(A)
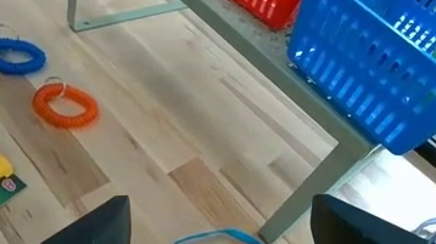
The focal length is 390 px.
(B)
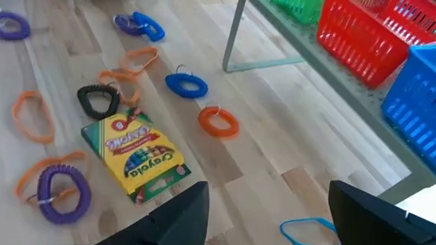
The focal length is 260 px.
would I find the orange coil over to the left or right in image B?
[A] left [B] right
[A] left
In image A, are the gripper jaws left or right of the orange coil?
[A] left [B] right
[B] right
